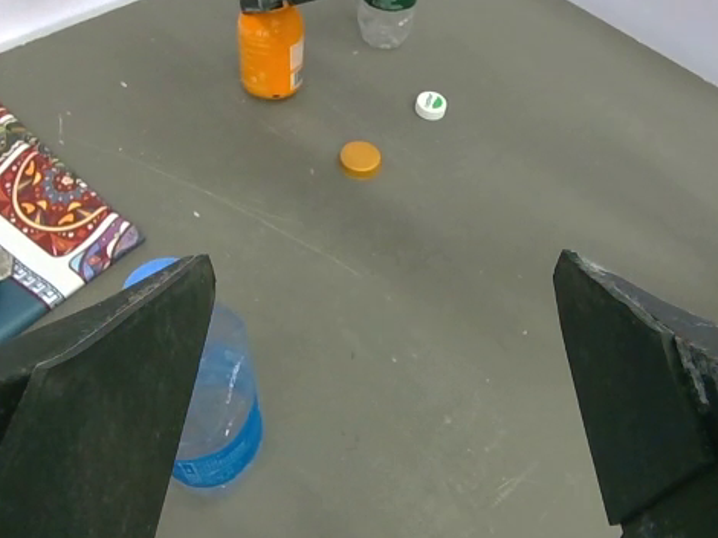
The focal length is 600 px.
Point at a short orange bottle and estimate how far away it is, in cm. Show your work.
Position in the image: (269, 37)
Edges: (240, 51), (303, 51)
Span in the image = 303 − 240 = 63 px
Real span ≈ 6.0 cm
Distance = focal length × real span ÷ span in the image = 600 × 6.0 ÷ 63 = 57.1 cm
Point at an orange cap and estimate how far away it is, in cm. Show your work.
Position in the image: (361, 159)
Edges: (339, 159), (381, 159)
Span in the image = 381 − 339 = 42 px
Real span ≈ 3.9 cm
Distance = focal length × real span ÷ span in the image = 600 × 3.9 ÷ 42 = 55.7 cm
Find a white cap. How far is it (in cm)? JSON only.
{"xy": [433, 106], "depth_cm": 63.0}
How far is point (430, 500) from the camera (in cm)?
39.8
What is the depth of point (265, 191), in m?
0.544
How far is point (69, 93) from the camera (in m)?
0.591
